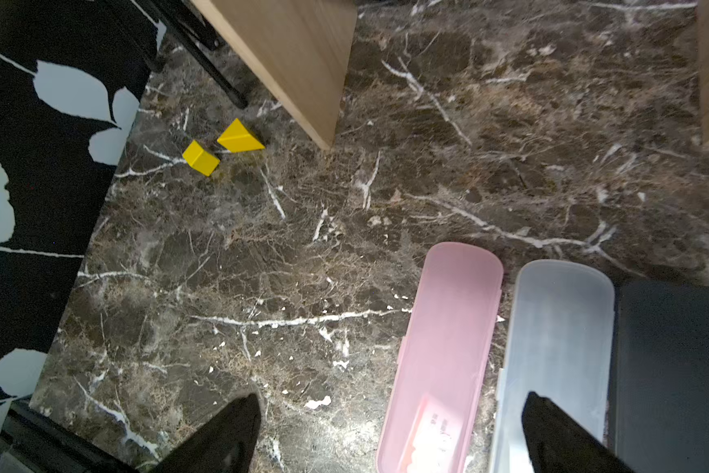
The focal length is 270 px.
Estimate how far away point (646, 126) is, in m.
0.258
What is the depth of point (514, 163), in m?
0.286
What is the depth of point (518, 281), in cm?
25.0
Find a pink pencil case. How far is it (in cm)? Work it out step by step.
Position in the image: (444, 349)
Edges: (397, 360), (482, 378)
Size in the image = sqrt((482 - 397)**2 + (378 - 360)**2) = 87 px
Real size ~ 7.7 cm
Distance from the camera = focal length * real size / size in the image = 270 * 7.7 / 87 = 23.9 cm
